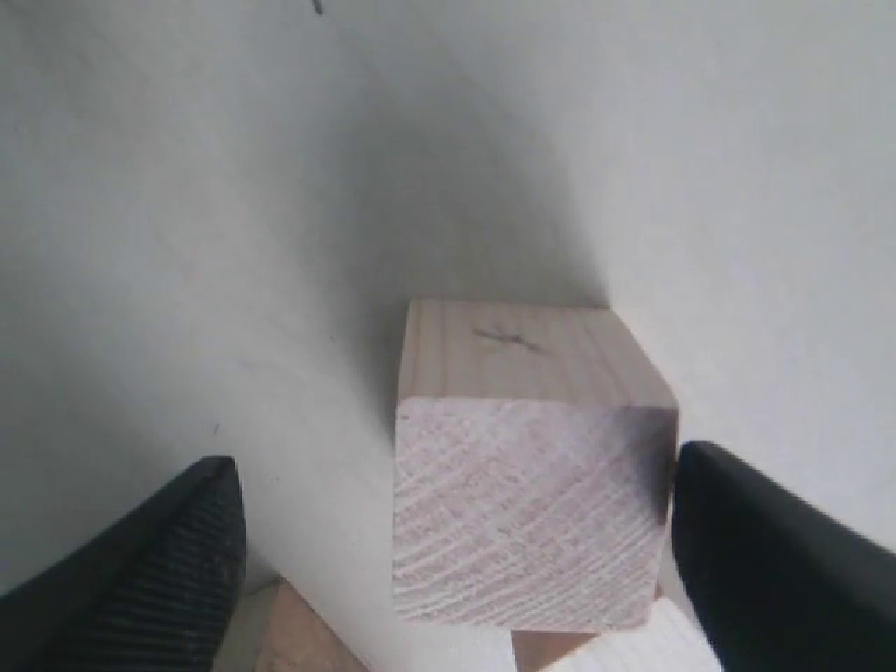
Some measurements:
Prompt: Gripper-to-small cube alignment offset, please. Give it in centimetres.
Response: right by 1.4 centimeters, up by 0.4 centimeters

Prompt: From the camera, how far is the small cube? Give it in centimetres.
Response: 12.1 centimeters

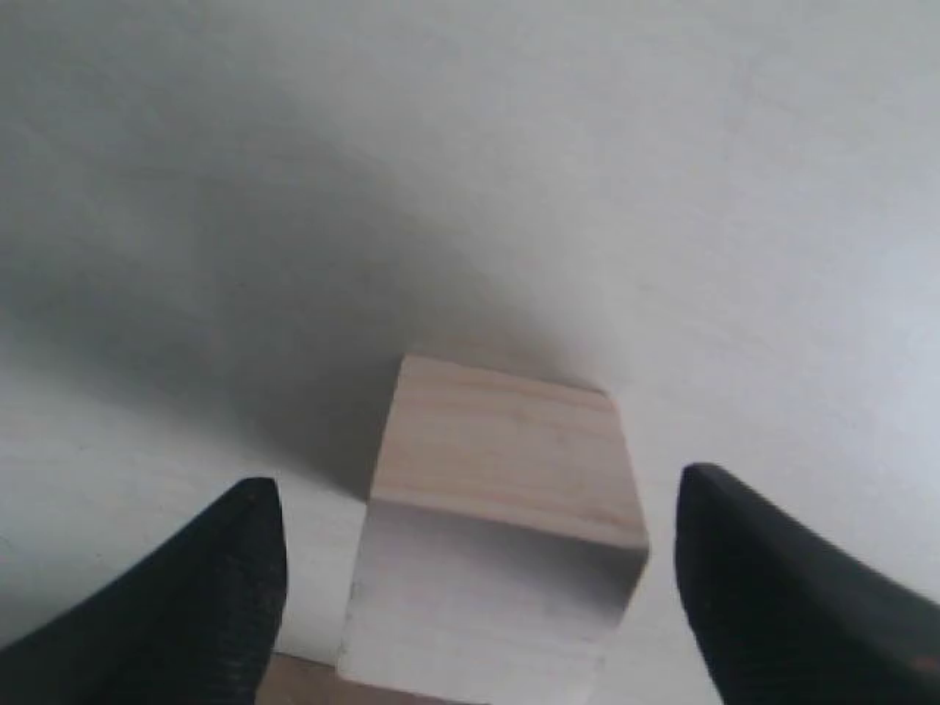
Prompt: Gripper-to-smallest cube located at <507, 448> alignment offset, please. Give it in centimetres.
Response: right by 0.5 centimeters, up by 1.4 centimeters

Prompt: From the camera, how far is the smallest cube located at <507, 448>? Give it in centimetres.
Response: 11.6 centimeters

